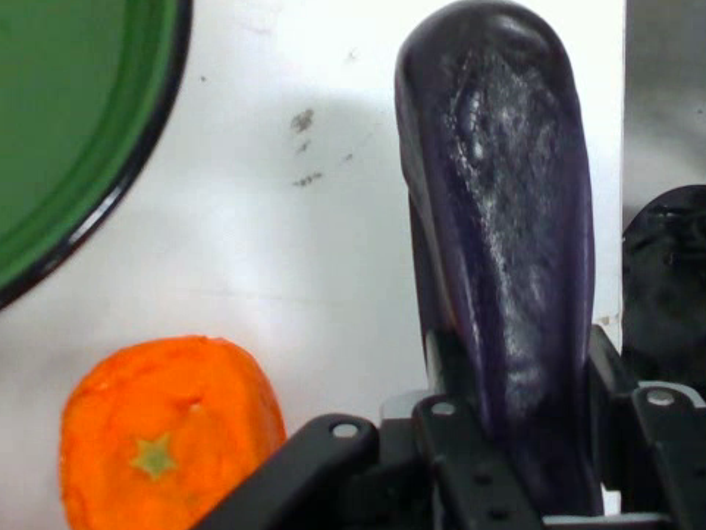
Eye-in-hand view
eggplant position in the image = 508,234
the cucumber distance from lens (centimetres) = not in this picture
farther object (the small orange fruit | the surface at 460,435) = small orange fruit
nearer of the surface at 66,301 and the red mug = not found
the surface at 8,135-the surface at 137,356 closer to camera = surface at 137,356
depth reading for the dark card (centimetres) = not in the image
